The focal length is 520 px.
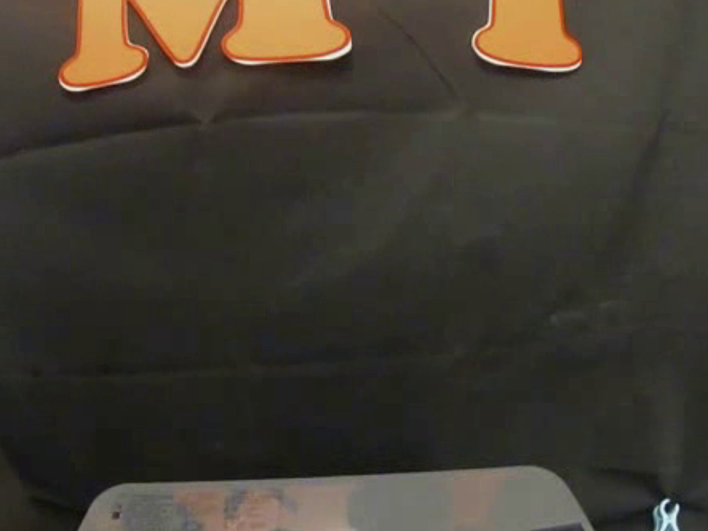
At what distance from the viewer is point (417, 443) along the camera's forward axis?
744 millimetres

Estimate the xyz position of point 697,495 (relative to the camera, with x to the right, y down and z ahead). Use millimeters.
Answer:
(807, 559, 870)

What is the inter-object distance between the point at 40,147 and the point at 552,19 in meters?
0.717

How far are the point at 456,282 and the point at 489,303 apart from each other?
2.44 inches

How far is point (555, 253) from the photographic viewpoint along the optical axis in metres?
0.690

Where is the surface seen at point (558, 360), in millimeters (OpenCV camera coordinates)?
(316, 158, 737)

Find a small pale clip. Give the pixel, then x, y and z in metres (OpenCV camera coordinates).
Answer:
[667,522], at (0.750, 0.645, 0.889)

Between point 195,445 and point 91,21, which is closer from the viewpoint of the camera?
point 91,21

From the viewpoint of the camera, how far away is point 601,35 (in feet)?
2.005

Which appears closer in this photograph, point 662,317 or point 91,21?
point 91,21

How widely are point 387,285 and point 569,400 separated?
386 mm

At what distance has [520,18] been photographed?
60.0 cm

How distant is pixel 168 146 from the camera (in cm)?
60.7

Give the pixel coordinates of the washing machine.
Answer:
[328,506]

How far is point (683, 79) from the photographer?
62.9 centimetres

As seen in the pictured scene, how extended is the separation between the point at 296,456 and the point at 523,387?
0.371 m

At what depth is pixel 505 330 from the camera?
711 mm

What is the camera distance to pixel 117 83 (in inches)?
22.73
